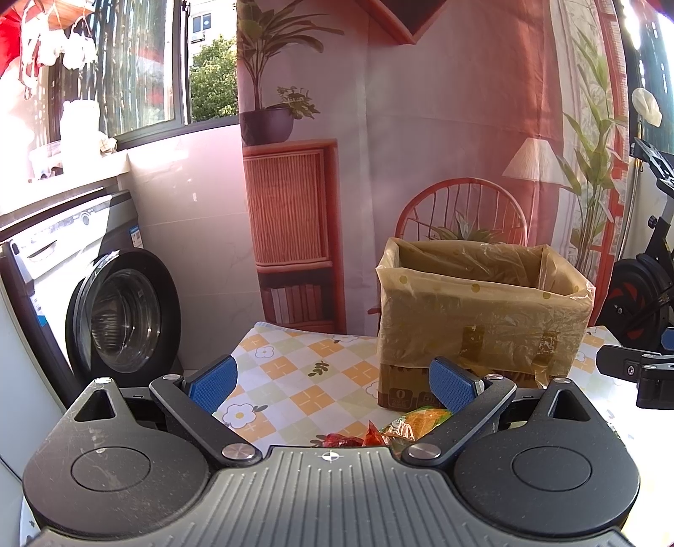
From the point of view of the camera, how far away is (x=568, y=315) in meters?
0.310

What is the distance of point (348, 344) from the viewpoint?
0.633 m

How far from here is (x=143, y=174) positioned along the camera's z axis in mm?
928

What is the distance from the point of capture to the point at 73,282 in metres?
0.621

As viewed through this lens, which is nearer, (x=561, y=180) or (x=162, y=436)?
(x=162, y=436)

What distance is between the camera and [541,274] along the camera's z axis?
0.466m

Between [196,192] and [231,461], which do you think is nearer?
[231,461]

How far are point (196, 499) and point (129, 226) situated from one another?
1121 millimetres

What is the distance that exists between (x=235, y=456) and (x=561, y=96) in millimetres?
1008

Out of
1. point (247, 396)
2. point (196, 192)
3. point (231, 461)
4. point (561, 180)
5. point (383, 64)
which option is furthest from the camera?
point (196, 192)

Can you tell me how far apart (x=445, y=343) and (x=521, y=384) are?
5.31 inches

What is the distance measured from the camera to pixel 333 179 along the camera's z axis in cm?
66.3

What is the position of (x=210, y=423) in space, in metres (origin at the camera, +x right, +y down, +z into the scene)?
(-0.031, 0.035, 0.071)

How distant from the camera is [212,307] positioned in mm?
1160

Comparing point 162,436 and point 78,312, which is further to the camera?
point 78,312

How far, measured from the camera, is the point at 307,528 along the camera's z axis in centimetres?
4.0

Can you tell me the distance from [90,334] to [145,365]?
0.856ft

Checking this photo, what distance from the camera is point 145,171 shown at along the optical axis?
3.034 feet

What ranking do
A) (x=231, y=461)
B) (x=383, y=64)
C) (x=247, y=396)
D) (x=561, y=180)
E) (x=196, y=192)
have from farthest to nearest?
(x=196, y=192) > (x=561, y=180) > (x=383, y=64) > (x=247, y=396) > (x=231, y=461)

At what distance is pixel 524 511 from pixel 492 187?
805 mm

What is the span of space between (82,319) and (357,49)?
90.7 cm

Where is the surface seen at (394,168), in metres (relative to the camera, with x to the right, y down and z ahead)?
(0.142, -0.262, 0.668)

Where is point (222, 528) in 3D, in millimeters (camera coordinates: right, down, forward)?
(-18, 40, 38)
